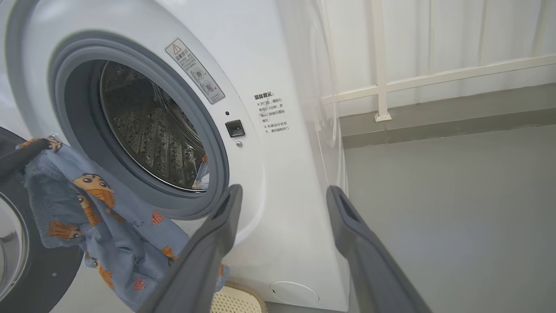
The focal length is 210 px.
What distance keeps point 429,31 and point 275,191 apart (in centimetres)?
82.5

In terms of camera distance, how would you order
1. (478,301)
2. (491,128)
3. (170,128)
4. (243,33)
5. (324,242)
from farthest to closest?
(491,128) → (170,128) → (478,301) → (324,242) → (243,33)

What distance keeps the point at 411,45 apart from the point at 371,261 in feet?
3.010

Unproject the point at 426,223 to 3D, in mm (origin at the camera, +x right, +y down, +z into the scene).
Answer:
(385, 173, 544)

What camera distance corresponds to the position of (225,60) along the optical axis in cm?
20.2

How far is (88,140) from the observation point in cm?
38.9

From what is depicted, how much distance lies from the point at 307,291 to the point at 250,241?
162 millimetres

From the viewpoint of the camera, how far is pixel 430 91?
2.780 feet

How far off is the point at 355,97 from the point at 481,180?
49.2cm

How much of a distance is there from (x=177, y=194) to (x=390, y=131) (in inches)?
30.55

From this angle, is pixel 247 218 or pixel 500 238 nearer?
pixel 247 218

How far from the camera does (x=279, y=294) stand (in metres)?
0.442

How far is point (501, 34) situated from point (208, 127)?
989 millimetres

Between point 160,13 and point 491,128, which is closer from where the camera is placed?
point 160,13

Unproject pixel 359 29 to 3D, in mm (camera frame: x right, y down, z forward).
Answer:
(291, -458, 746)

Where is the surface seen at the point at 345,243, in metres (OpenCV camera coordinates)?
(0.025, 0.033, 0.080)

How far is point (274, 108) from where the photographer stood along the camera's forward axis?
0.216 meters

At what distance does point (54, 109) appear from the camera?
0.338 m

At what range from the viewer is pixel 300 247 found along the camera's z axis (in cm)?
33.0

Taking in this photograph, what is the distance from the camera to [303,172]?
250 millimetres

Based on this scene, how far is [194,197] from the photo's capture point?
0.407 meters

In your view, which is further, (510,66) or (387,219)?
(510,66)

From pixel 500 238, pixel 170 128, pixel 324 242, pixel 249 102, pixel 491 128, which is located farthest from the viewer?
pixel 491 128
